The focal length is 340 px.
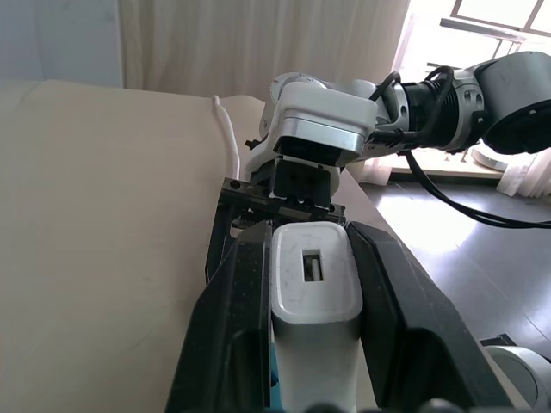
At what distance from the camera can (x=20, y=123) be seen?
41.7 centimetres

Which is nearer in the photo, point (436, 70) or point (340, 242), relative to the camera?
point (340, 242)

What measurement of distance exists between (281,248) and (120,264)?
192mm

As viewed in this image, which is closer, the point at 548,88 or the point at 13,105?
the point at 548,88

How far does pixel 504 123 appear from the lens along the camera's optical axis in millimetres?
262

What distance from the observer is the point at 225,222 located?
196 mm

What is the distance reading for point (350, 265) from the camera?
85mm

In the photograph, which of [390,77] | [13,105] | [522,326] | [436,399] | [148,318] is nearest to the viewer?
[436,399]

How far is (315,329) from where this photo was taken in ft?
0.246

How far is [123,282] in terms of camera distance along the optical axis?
9.01 inches

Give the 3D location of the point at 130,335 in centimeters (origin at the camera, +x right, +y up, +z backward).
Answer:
(-8.4, -7.4, -19.7)

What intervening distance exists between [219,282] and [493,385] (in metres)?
0.053

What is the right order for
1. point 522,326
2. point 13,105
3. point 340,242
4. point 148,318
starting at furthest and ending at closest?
1. point 522,326
2. point 13,105
3. point 148,318
4. point 340,242

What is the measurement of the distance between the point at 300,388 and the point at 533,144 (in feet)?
0.963

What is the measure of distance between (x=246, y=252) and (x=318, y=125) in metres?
0.095

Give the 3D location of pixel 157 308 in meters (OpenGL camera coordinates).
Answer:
(-0.074, -0.064, -0.214)

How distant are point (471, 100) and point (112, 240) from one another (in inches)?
11.86

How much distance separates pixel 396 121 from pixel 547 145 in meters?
0.131

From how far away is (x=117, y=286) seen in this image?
22.5 cm

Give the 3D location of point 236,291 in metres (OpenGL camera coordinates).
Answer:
(-0.008, -0.017, -0.068)

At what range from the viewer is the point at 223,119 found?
1.674 feet

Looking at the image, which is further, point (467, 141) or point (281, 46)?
point (281, 46)

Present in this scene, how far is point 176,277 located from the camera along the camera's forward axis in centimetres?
23.9
